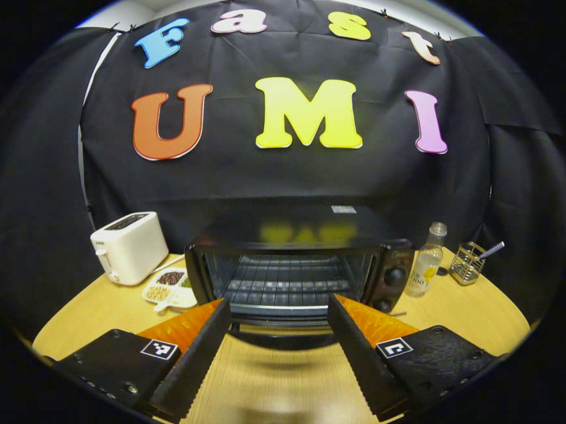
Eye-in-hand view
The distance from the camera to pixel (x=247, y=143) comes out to 0.554 metres.
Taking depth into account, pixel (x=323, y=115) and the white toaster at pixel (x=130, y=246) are 0.653 metres apart.
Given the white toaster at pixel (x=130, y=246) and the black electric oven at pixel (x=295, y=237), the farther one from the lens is the white toaster.
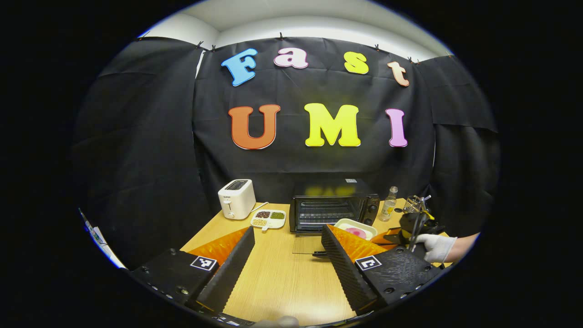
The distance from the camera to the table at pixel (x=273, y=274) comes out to 0.302 metres.
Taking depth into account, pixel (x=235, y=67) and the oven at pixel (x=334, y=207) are 1.108 metres apart.
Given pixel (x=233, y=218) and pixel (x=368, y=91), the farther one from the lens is pixel (x=368, y=91).
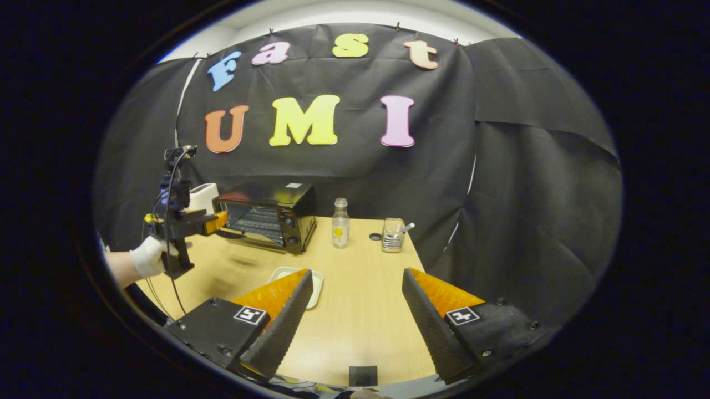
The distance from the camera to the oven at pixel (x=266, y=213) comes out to 0.702 metres.
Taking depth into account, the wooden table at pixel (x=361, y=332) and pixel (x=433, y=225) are 0.777 metres apart.
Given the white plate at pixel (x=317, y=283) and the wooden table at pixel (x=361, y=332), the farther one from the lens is the white plate.
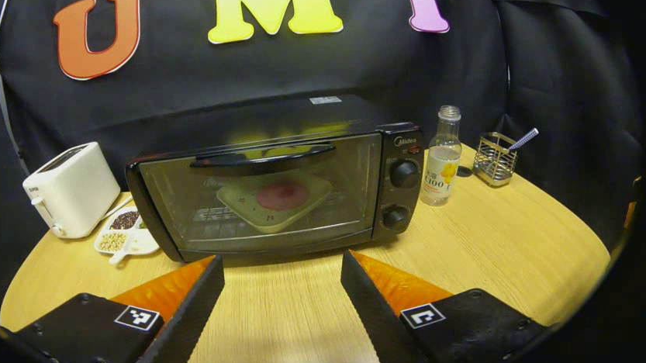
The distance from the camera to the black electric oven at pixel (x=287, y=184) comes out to 0.244 metres.
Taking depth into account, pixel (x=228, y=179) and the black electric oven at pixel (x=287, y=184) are 0.059 metres apart.
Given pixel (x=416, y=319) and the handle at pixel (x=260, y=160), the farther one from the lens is the handle at pixel (x=260, y=160).
